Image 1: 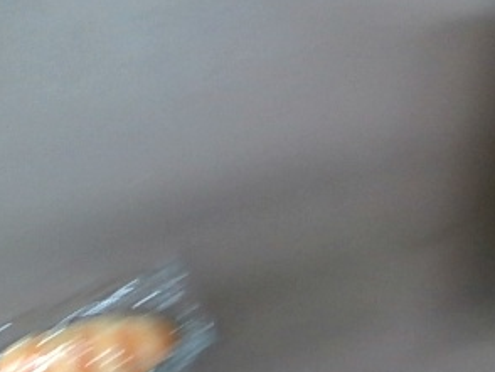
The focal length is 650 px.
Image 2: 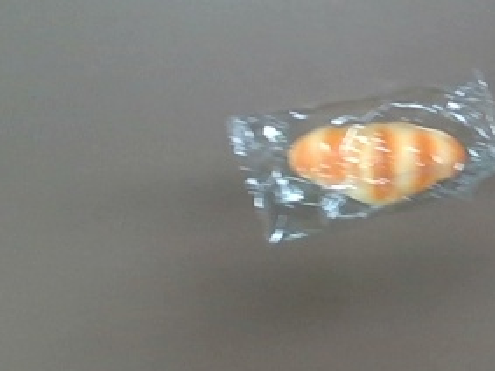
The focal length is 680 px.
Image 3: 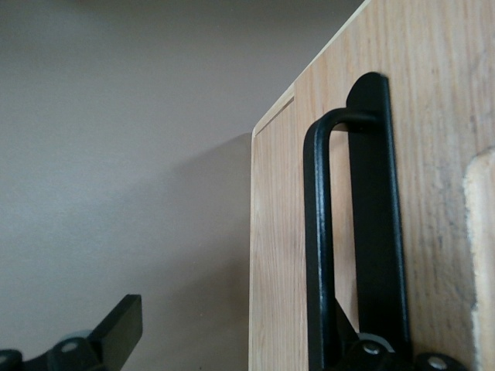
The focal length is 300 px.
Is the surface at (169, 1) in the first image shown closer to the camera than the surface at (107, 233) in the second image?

Yes

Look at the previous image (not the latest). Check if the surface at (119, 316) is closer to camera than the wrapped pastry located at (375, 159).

No

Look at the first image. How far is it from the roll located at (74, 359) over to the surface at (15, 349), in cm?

4.5 cm

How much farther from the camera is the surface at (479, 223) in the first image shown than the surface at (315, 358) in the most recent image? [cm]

44.6 cm

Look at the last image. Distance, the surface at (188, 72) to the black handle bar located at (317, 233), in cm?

32.7 cm

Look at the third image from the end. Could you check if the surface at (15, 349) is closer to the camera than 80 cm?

Yes

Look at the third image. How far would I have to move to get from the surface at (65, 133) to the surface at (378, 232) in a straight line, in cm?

33.8 cm

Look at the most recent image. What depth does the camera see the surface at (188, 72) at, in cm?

37.6 cm

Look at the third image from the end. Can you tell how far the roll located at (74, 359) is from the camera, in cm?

50.9 cm

